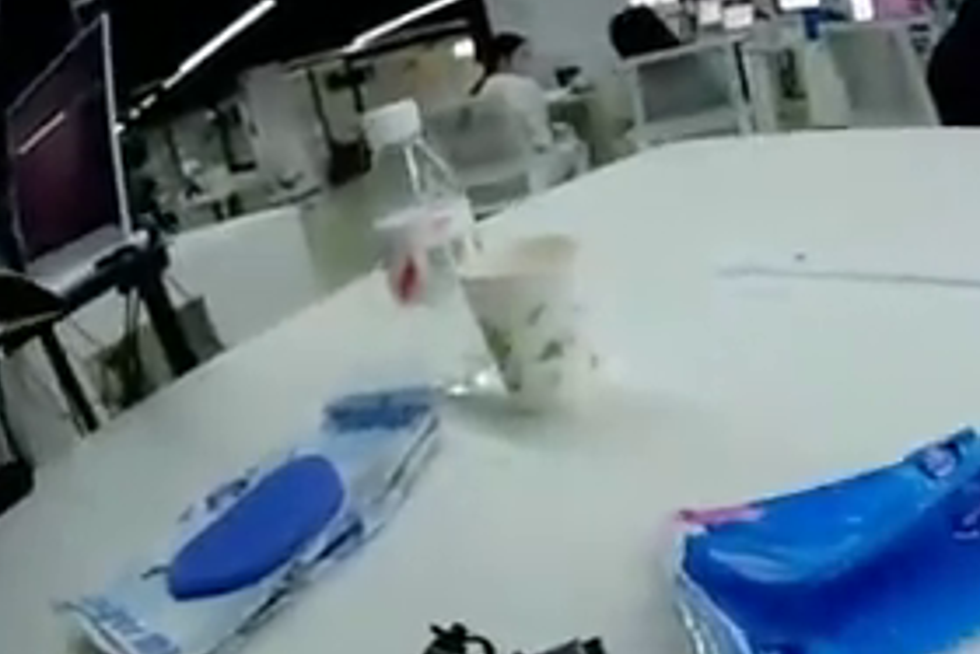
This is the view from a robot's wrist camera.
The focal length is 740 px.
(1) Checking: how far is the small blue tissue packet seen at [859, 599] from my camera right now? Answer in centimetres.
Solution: around 20.5 centimeters
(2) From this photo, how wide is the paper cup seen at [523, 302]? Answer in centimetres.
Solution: around 5.0 centimeters
